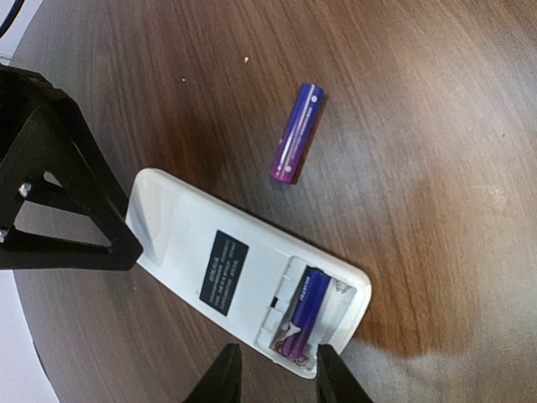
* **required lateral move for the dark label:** left
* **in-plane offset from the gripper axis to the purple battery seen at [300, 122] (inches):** right: 0.3 / up: 2.9
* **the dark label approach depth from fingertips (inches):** 1.4
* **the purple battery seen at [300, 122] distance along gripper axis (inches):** 2.1
